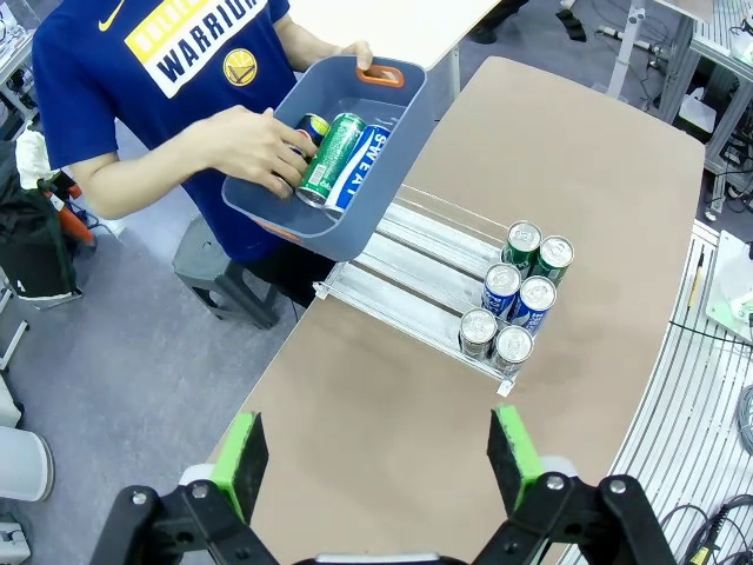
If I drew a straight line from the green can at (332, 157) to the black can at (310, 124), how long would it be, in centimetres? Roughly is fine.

About 8 centimetres.

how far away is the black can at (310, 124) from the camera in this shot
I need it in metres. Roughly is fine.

Maybe 0.56 metres.

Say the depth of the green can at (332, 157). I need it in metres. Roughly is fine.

About 0.53 metres from the camera.

